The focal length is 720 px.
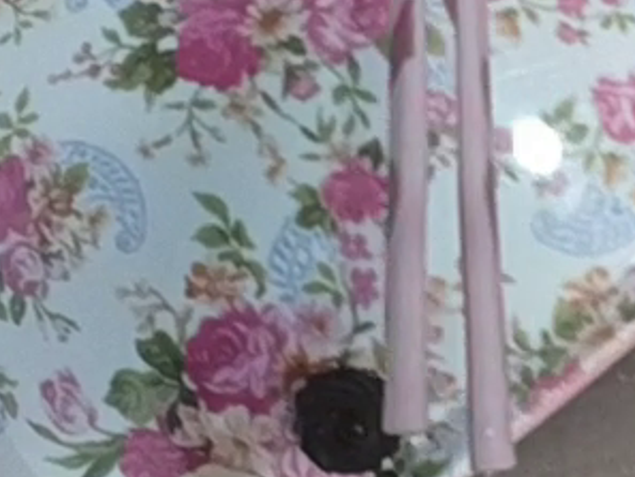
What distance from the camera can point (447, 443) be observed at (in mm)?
177

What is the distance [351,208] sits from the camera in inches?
7.43

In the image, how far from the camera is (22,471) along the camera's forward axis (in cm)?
19.8

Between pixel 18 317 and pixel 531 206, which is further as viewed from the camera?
pixel 18 317

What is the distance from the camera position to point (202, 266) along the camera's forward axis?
0.639 feet

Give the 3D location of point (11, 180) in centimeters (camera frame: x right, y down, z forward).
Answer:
(-9.3, -1.7, 20.5)

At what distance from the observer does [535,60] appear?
183 mm

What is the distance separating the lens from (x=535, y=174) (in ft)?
0.598

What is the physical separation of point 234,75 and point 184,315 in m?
0.066

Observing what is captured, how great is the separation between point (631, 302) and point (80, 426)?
0.513ft

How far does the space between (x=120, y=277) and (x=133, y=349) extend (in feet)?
0.067

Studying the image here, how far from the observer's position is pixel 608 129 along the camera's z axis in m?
0.180

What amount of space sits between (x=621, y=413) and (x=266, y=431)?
98 millimetres

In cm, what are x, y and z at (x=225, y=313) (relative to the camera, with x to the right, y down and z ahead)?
(-2.5, 2.0, 19.3)

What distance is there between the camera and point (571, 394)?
0.170m

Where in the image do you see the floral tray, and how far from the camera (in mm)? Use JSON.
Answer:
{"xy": [22, 112], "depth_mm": 206}
